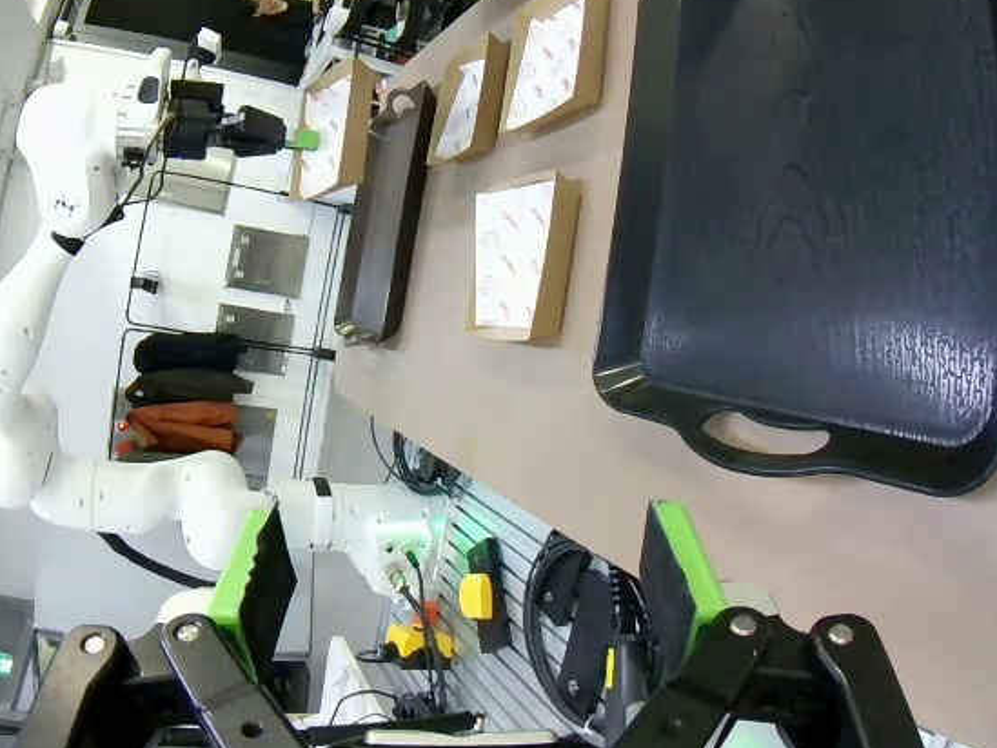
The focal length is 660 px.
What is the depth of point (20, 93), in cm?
311.0
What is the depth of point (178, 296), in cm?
382.6
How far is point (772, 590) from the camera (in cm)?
31.0
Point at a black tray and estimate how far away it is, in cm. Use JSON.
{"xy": [389, 249], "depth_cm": 97.1}
